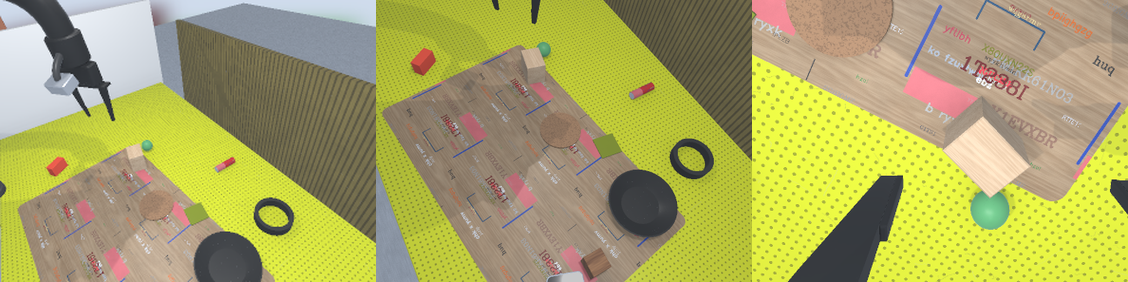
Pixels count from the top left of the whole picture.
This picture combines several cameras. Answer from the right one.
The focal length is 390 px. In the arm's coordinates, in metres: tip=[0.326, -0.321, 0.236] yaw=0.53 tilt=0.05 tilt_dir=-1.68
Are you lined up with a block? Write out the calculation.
Block: at (986, 147)
Where the gripper would land: (985, 54)
Offset right in the image ~ 0.002 m
Offset up in the image ~ -0.067 m
Image right, in the arm's axes = (cos(yaw), sin(yaw)) = (cos(0.53), sin(0.53)) = (0.863, 0.506)
Image up, in the arm's axes = (-sin(yaw), cos(yaw)) = (-0.506, 0.863)
Move = offset right * image right + offset up * image up = 0.002 * (0.863, 0.506) + (-0.067) * (-0.506, 0.863) = (0.036, -0.057) m
New position = tip + move = (0.326, -0.321) + (0.036, -0.057) = (0.362, -0.378) m
Length of the move = sqrt(0.036**2 + (-0.057)**2) = 0.067 m
Lined up (within 0.02 m)? 0.067 >= 0.02, so no
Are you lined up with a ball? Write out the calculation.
Ball: at (990, 210)
Where the gripper would land: (985, 54)
Offset right in the image ~ 0.010 m
Offset up in the image ~ -0.145 m
Image right, in the arm's axes = (cos(yaw), sin(yaw)) = (cos(0.53), sin(0.53)) = (0.863, 0.506)
Image up, in the arm's axes = (-sin(yaw), cos(yaw)) = (-0.506, 0.863)
Move = offset right * image right + offset up * image up = 0.010 * (0.863, 0.506) + (-0.145) * (-0.506, 0.863) = (0.082, -0.120) m
New position = tip + move = (0.326, -0.321) + (0.082, -0.120) = (0.408, -0.441) m
Length of the move = sqrt(0.082**2 + (-0.120)**2) = 0.145 m
Lined up (within 0.02 m)? 0.145 >= 0.02, so no
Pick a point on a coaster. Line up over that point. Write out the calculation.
Coaster: at (838, 2)
Where the gripper would land: (985, 54)
Offset right in the image ~ -0.136 m
Offset up in the image ~ 0.045 m
Image right, in the arm's axes = (cos(yaw), sin(yaw)) = (cos(0.53), sin(0.53)) = (0.863, 0.506)
Image up, in the arm's axes = (-sin(yaw), cos(yaw)) = (-0.506, 0.863)
Move = offset right * image right + offset up * image up = -0.136 * (0.863, 0.506) + 0.045 * (-0.506, 0.863) = (-0.140, -0.030) m
New position = tip + move = (0.326, -0.321) + (-0.140, -0.030) = (0.186, -0.351) m
Length of the move = sqrt((-0.140)**2 + (-0.030)**2) = 0.143 m
Lined up before the move (within 0.02 m)? 0.143 >= 0.02, so no
